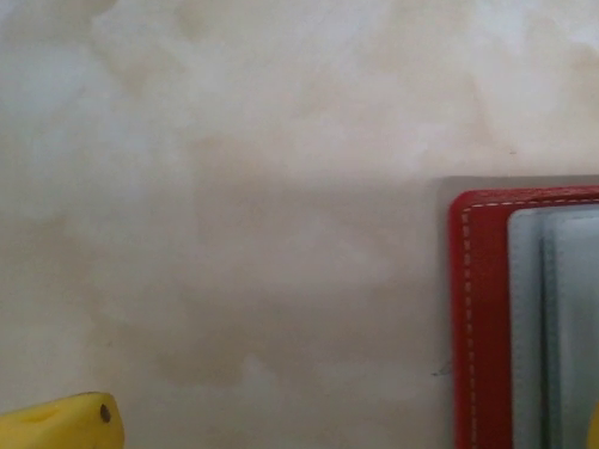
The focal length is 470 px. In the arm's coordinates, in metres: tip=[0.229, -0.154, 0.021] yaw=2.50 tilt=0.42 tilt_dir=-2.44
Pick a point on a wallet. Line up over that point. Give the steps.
Wallet: at (508, 411)
Going straight down, the gripper lands at: (350, 400)
Error right in the picture ≈ 0.033 m
Error up in the picture ≈ -0.001 m
Picture right, in the arm's axes = (cos(yaw), sin(yaw)) = (cos(2.50), sin(2.50)) = (-0.801, 0.598)
Picture up, in the arm's axes = (-sin(yaw), cos(yaw)) = (-0.598, -0.801)
Move = error right * picture right + error up * picture up = 0.033 * (-0.801, 0.598) + (-0.001) * (-0.598, -0.801) = (-0.026, 0.021) m
Goal = tip + move = (0.229, -0.154) + (-0.026, 0.021) = (0.203, -0.133) m
Distance to move = sqrt((-0.026)^2 + 0.021^2) = 0.033 m
Lined up before moving (within 0.02 m)? 0.033 >= 0.02, so no
